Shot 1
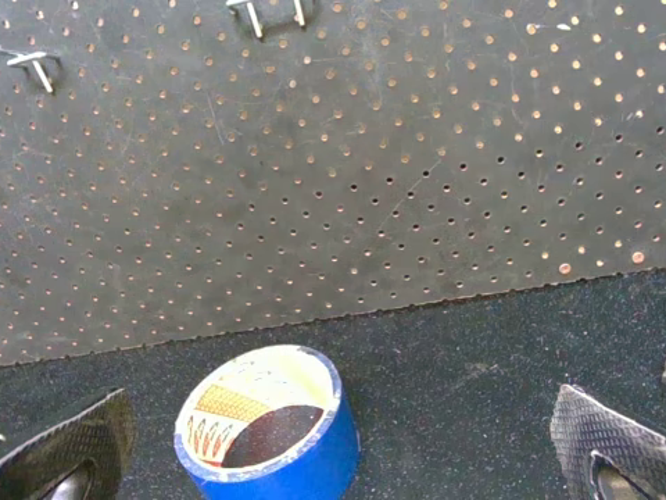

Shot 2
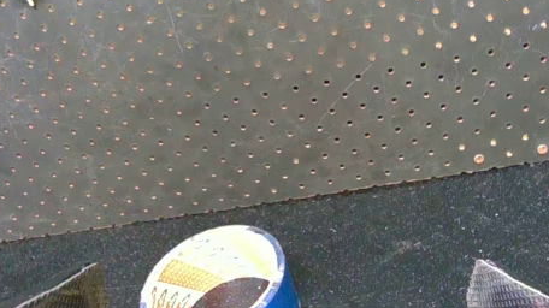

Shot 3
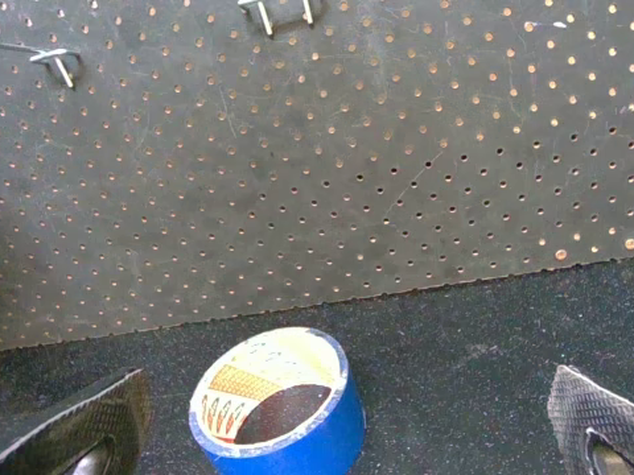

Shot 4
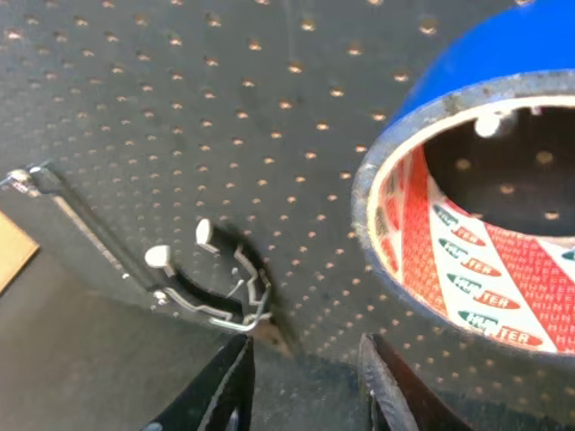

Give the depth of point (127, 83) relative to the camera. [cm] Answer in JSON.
{"answer_cm": 21.7}

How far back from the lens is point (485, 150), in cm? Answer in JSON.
{"answer_cm": 13.9}

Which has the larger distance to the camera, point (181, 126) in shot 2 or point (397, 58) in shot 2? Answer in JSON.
{"answer": "point (181, 126) in shot 2"}

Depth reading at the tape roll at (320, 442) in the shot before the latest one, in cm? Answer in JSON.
{"answer_cm": 22.6}

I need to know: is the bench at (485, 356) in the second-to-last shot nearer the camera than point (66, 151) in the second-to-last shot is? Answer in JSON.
{"answer": true}

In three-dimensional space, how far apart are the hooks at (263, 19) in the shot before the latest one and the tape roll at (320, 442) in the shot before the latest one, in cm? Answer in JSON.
{"answer_cm": 26.3}

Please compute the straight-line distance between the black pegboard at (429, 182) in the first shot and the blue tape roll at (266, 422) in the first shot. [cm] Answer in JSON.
{"answer_cm": 19.5}

